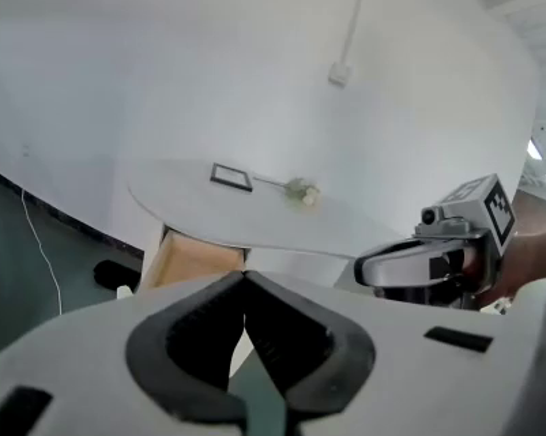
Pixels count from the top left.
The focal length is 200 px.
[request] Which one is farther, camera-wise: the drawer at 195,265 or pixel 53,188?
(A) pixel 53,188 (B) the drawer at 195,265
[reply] A
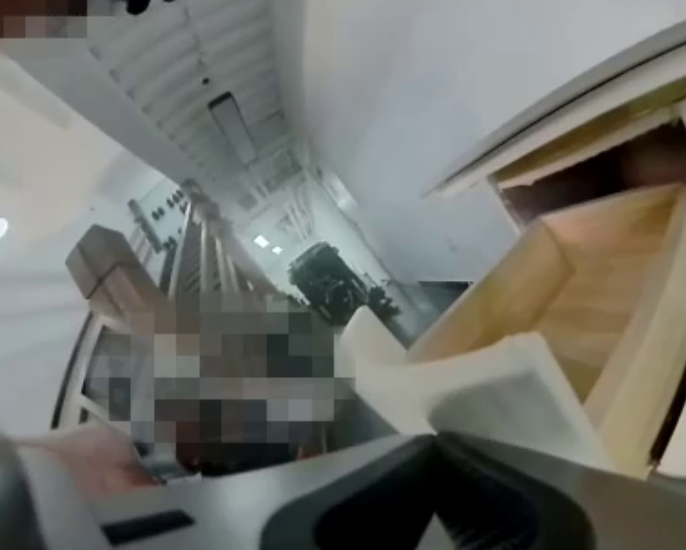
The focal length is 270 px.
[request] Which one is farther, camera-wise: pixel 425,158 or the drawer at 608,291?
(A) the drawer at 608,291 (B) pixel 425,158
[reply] B
